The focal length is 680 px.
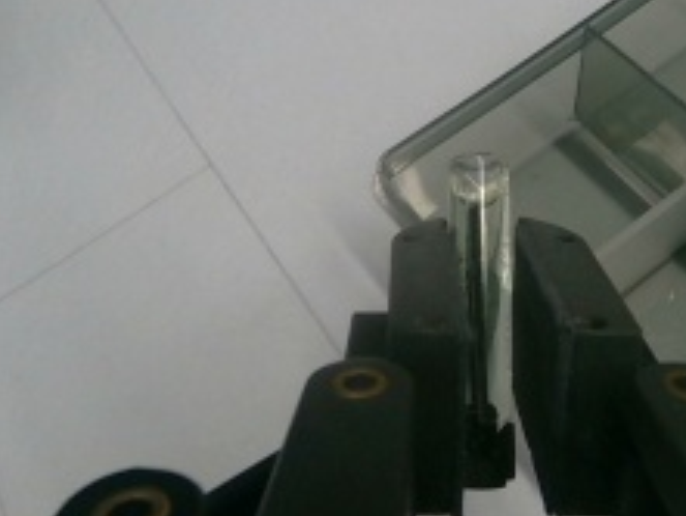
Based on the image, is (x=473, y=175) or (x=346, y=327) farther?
(x=346, y=327)

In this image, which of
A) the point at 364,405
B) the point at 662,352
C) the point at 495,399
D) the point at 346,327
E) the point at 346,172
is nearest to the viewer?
the point at 364,405

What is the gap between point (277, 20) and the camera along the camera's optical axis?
0.237m

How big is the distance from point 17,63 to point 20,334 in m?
0.106

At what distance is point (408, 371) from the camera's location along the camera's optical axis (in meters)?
0.076

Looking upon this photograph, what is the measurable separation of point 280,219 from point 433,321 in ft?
0.422

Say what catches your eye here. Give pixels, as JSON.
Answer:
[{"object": "clear tube", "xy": [479, 222]}]

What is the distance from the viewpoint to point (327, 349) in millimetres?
182

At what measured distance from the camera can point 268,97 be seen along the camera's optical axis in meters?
0.223

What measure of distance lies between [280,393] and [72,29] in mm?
162

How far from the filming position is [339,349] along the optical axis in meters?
0.181

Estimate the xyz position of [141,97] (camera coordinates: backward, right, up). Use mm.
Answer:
(-234, -67, 54)

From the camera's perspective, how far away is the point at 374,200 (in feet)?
0.650

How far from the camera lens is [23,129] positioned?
0.239 m

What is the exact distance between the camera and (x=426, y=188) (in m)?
0.159

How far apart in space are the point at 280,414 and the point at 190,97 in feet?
0.369

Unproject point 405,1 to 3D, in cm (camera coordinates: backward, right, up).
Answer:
(-22.8, 2.2, 8.8)

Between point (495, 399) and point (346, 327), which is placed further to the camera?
point (346, 327)
